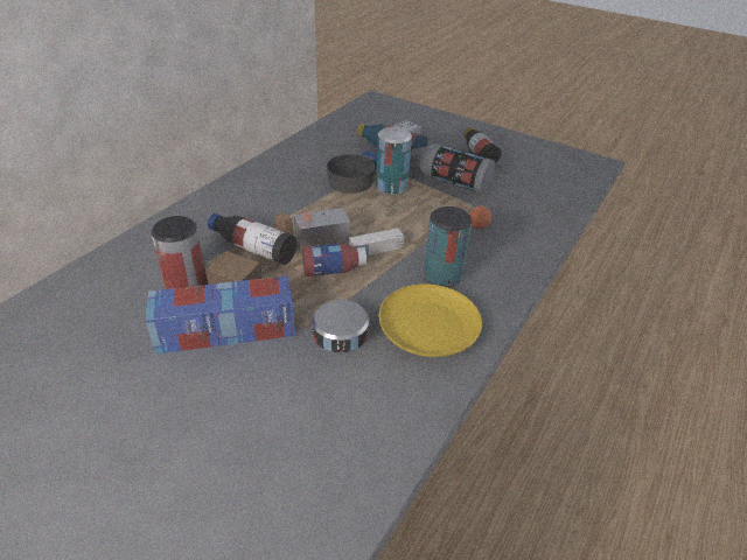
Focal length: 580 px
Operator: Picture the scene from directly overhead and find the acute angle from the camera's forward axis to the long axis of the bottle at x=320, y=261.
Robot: 77°
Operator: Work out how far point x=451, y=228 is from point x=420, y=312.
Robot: 14.0 cm
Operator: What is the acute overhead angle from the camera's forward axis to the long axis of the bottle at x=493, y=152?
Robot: 20°
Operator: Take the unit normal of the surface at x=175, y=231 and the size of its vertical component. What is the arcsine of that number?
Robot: 89°
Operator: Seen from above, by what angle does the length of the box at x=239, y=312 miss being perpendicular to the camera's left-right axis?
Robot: 76°
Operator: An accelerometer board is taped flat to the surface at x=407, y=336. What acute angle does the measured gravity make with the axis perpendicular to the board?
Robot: 2°
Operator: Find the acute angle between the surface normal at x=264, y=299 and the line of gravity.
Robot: 1°
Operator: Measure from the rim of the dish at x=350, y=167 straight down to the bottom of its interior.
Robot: 3.3 cm
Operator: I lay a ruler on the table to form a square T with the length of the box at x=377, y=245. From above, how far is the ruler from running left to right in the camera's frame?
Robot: 68°
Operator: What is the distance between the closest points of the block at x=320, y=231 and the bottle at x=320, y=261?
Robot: 2.6 cm
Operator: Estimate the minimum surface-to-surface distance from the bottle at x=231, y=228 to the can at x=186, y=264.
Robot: 8.3 cm
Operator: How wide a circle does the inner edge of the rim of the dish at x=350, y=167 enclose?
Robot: 9.7 cm
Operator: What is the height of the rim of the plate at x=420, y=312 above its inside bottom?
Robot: 1.8 cm
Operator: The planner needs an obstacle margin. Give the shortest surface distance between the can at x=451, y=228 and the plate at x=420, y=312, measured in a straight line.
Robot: 1.7 cm
